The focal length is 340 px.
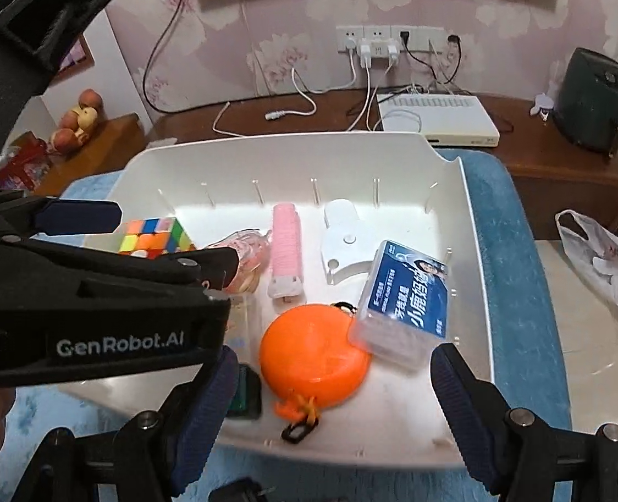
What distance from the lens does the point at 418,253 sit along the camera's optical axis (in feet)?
0.818

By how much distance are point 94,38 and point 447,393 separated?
1.295 m

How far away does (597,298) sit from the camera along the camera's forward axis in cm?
85.3

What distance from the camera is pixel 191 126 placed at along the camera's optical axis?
107.6 centimetres

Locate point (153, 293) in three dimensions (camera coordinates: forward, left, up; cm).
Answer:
(8.2, 4.1, -1.1)

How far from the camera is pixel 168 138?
1.062 metres

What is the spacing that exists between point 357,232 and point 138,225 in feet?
0.672

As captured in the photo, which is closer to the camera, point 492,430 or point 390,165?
point 492,430

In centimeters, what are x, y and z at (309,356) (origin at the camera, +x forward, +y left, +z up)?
(21.1, 0.0, -6.8)

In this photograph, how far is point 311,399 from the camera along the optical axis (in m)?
0.195

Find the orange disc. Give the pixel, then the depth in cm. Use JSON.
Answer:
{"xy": [314, 357], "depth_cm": 21.0}

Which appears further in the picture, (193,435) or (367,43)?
(367,43)

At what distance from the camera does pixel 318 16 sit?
851mm

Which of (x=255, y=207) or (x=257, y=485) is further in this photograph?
(x=255, y=207)

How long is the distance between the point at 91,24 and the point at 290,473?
127.9cm

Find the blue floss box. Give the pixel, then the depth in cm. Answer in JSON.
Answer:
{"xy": [405, 302], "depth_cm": 20.4}

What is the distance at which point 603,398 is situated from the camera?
668 millimetres

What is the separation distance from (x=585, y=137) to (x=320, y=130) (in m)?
0.833

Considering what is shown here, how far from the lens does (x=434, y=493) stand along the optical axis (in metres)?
0.178
